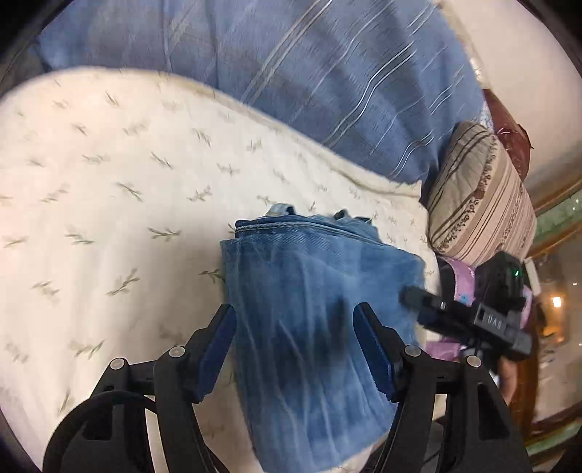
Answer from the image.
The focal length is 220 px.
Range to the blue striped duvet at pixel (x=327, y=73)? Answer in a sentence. From the lens, the blue striped duvet at pixel (x=327, y=73) is about 31 centimetres away.
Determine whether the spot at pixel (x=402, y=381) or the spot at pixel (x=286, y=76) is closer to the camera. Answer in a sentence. Of the spot at pixel (x=402, y=381) and the spot at pixel (x=286, y=76), the camera is closer to the spot at pixel (x=402, y=381).
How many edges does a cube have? Twelve
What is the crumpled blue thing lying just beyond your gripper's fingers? A piece of blue fabric, possibly clothing
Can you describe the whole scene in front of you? A folded or bunched piece of blue fabric lies on a pale sheet with a floral print. More blue fabric with stitched lines is spread along the far side, and patterned cushions or bedding are off to the right. Black gripper fingers reach in from the bottom, and another black gripper-like device is at the right.
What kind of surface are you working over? A bed with a pale floral sheet
